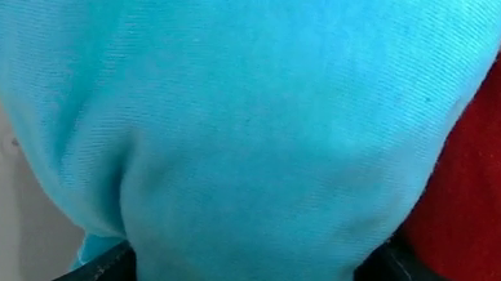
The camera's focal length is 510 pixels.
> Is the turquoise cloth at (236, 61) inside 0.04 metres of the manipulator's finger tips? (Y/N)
N.
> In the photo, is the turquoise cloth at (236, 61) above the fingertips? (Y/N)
Y.
